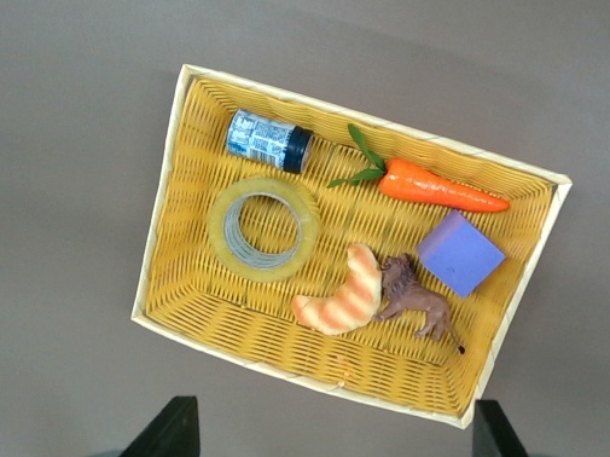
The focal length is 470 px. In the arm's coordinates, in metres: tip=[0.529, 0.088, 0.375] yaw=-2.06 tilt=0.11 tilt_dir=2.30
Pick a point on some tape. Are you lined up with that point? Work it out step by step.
Tape: pixel (238, 255)
Spot straight below the gripper: (370, 220)
Gap right in the image: about -0.141 m
Gap up in the image: about -0.030 m
Image right, in the arm's axes = (cos(yaw), sin(yaw)) = (cos(-2.06), sin(-2.06)) = (-0.470, -0.883)
Image up, in the arm's axes = (-sin(yaw), cos(yaw)) = (0.883, -0.470)
Move = gap right * image right + gap up * image up = -0.141 * (-0.470, -0.883) + (-0.030) * (0.883, -0.470) = (0.040, 0.139) m
Goal = tip + move = (0.529, 0.088) + (0.040, 0.139) = (0.569, 0.227) m
Distance to move = sqrt(0.040^2 + 0.139^2) = 0.145 m
Lined up (within 0.02 m)? 0.145 >= 0.02, so no
